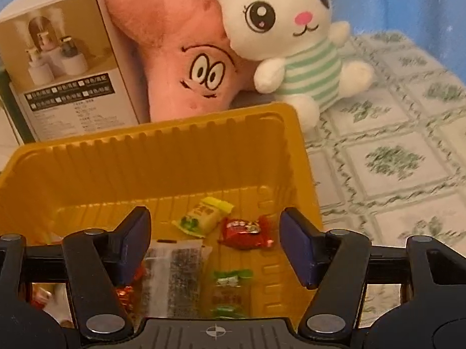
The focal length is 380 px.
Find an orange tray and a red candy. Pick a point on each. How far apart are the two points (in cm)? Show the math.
Orange tray: at (245, 157), depth ≈ 31.6 cm
Red candy: at (242, 234), depth ≈ 26.6 cm
Offset in the image plane ≈ 5.2 cm
Depth offset = 31.6 − 26.6 = 5.0 cm
Distance = √(offset in the image plane² + depth offset²) = √(5.2² + 5.0²) = 7.2 cm
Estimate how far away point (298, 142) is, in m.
0.262
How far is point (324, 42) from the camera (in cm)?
35.7
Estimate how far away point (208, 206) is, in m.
0.312
